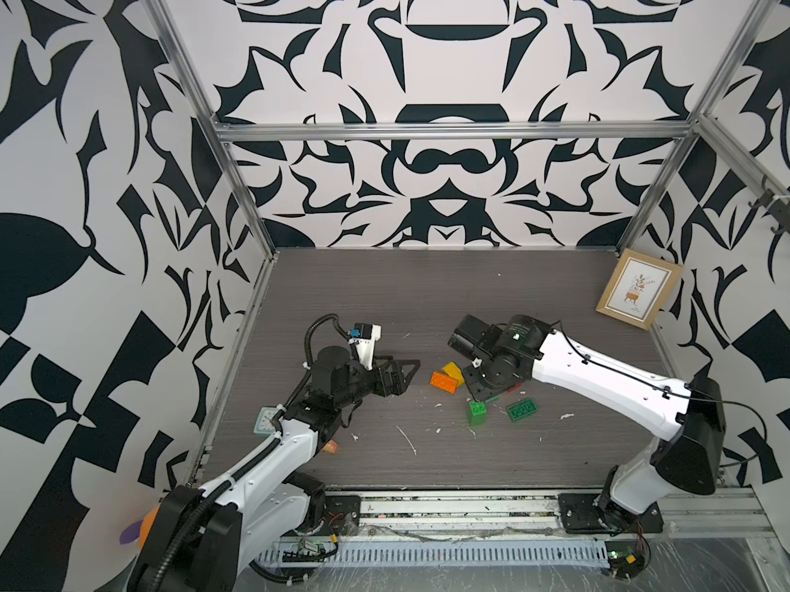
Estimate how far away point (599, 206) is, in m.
1.148
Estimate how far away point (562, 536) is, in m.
0.736
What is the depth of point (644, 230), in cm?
117.2
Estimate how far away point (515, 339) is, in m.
0.528
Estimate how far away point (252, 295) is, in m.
1.176
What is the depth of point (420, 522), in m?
0.748
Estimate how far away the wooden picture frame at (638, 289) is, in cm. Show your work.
Edge pixels: (622, 322), (654, 256)
Physical size ~ 19.8 cm
Size in pixels = sqrt((654 - 622)**2 + (322 - 256)**2) = 73 px
Focal length ~ 370 px
Distance from the camera = focal length * physical size / size in pixels = 370 * 19.8 / 73 = 100.4 cm
